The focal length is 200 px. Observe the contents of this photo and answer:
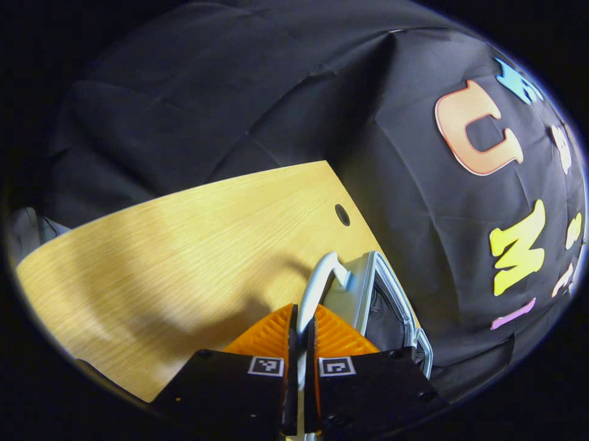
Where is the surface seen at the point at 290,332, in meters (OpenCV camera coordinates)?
(-0.003, 0.073, 0.096)

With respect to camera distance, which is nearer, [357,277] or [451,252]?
[357,277]

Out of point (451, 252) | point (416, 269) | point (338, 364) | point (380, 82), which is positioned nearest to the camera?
point (338, 364)

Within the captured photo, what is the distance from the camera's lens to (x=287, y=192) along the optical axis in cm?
25.7

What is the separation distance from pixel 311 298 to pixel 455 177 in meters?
0.506

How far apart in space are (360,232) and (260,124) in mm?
418

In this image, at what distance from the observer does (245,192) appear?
0.624 ft

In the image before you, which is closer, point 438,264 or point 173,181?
point 438,264

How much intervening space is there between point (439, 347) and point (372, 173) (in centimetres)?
93.5

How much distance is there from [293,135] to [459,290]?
29.67 inches

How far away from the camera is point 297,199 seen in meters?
0.270

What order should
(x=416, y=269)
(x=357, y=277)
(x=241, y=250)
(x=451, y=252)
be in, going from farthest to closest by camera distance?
(x=416, y=269) → (x=451, y=252) → (x=357, y=277) → (x=241, y=250)

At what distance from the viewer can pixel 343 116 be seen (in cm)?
43.6

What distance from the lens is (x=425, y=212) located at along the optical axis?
17.08 inches

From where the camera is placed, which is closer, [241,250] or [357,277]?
[241,250]

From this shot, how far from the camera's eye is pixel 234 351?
7.3 centimetres

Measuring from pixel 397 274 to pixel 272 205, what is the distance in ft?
1.670

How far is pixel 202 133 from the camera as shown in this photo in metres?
0.447

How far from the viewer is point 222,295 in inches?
4.77

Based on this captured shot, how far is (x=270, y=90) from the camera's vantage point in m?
0.394

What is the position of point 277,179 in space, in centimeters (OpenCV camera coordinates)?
(-2.3, -6.2, 25.4)

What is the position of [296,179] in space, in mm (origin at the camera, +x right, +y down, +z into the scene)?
(3, -72, 299)

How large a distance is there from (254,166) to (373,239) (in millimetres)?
425
